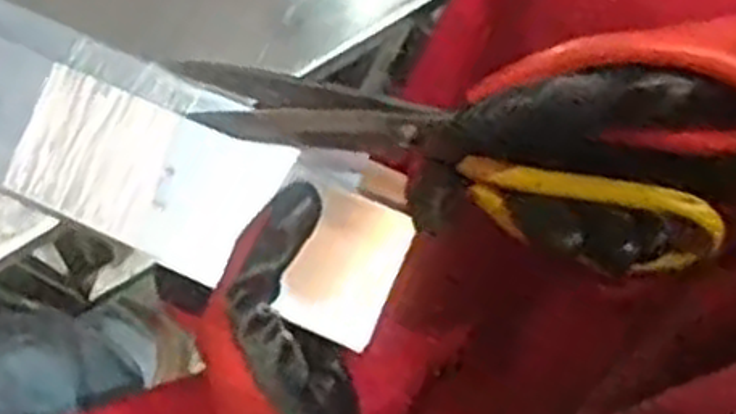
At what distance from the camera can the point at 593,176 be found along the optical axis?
448 millimetres

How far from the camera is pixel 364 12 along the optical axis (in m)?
0.602

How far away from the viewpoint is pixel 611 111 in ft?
1.320

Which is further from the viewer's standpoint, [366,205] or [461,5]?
[461,5]

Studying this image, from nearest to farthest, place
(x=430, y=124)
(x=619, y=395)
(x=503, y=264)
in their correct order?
(x=619, y=395) < (x=430, y=124) < (x=503, y=264)

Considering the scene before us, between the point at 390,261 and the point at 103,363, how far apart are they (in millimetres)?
338

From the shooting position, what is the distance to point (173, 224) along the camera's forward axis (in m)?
0.461

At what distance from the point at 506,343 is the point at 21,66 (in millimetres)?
261

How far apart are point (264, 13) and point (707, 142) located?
29.2cm

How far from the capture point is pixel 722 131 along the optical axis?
40.8 cm

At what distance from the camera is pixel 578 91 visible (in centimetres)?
39.4

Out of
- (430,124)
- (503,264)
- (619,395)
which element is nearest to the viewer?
(619,395)

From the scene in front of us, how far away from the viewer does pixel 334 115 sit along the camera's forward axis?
1.454ft

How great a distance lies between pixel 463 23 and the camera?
0.583 metres

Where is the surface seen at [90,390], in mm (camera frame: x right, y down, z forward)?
(-184, 123, 691)

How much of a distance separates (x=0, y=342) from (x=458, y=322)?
1.525ft

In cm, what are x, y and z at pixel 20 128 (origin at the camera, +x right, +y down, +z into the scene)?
(-15.6, -3.5, 45.9)

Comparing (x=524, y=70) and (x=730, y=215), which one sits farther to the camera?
(x=730, y=215)

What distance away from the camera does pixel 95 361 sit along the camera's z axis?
0.716 m

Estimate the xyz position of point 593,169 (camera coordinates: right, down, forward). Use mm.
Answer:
(90, -16, 446)

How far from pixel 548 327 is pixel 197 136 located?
0.603 ft
